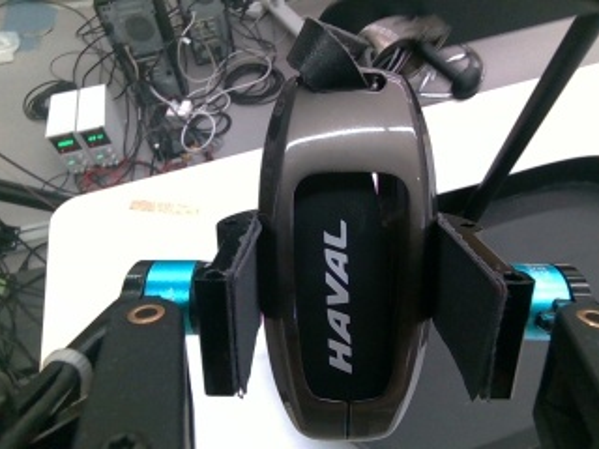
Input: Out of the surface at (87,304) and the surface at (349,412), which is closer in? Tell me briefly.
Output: Closer: the surface at (349,412)
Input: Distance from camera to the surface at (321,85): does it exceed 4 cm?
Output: yes
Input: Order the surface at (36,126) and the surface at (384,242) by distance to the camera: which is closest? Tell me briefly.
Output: I'd say the surface at (384,242).
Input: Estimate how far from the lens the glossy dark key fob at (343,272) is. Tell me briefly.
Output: 8.4 cm or so.
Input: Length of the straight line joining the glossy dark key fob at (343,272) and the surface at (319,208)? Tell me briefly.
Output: About 1.4 cm, straight-line.
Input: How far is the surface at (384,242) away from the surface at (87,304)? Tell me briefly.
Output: Estimated: 28.9 cm.
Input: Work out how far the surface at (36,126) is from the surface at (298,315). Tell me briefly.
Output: Estimated: 178.8 cm.
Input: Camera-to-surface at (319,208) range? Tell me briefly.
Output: It's roughly 8.3 cm from the lens.
